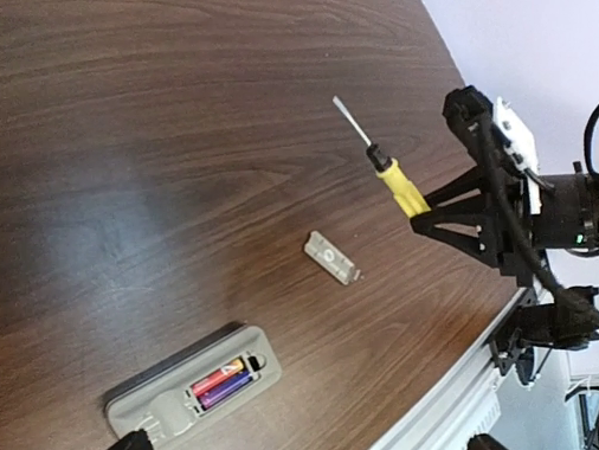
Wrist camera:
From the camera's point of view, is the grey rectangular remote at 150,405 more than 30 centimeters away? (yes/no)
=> No.
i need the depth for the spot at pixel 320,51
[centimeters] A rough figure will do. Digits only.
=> 45
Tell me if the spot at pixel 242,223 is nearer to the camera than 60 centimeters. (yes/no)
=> Yes.
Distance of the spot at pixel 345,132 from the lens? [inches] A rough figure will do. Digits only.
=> 17
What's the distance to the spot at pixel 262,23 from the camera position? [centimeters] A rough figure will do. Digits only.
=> 40
